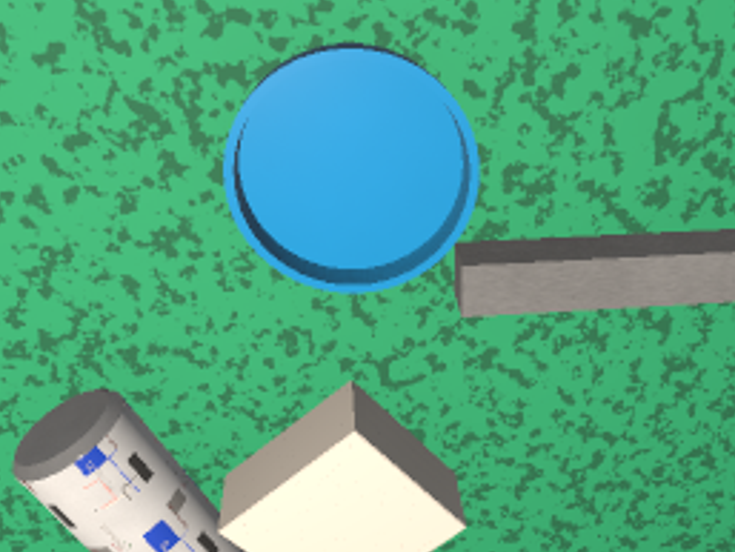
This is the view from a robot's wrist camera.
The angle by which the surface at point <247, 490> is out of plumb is 1 degree.
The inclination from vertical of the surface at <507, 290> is 90 degrees.
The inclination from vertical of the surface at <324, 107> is 90 degrees.
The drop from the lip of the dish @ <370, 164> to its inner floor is 13 mm.
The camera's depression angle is 63 degrees.
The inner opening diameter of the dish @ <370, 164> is 91 mm.
